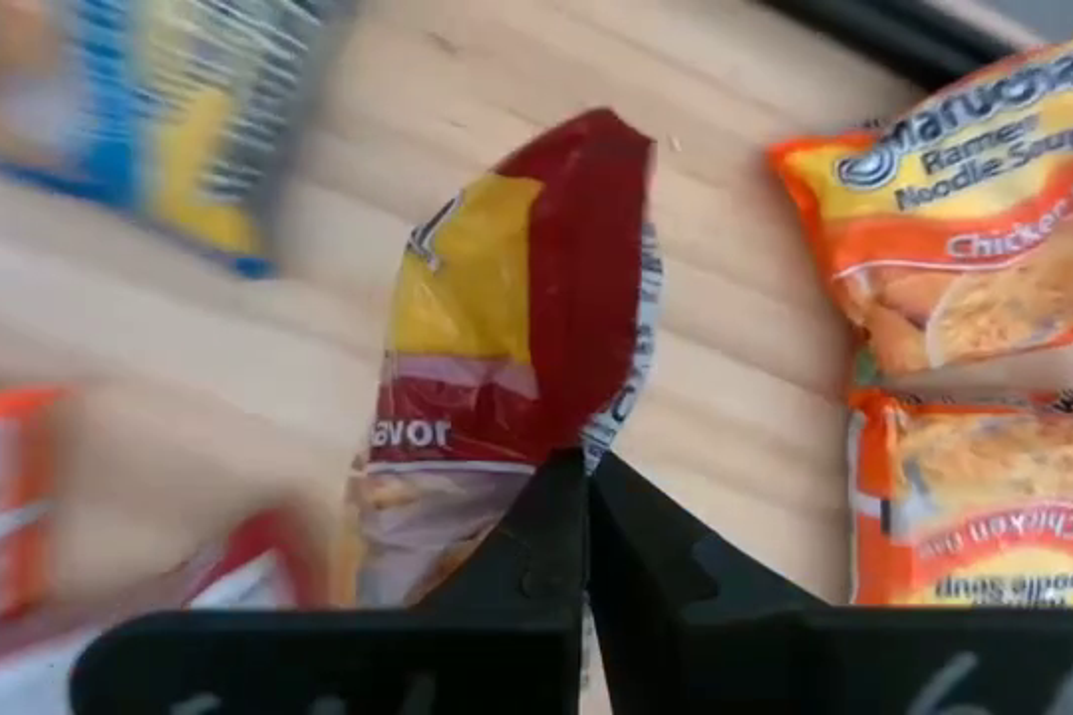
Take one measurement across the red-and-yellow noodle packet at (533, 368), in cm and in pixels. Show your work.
True span ≈ 4.6 cm
Opposite edges: (388, 335), (632, 391)
Span in pixels = sqrt((632 - 388)^2 + (391 - 335)^2) = 250 px
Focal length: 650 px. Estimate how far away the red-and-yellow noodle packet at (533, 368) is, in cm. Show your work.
Depth = focal length * true span / span in pixels = 650 * 4.6 / 250 = 12.0 cm
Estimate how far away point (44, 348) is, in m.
0.228
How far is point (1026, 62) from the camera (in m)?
0.228
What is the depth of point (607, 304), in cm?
10.9
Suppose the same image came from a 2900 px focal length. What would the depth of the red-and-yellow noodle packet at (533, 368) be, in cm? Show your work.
Depth = focal length * true span / span in pixels = 2900 * 4.6 / 250 = 53.4 cm
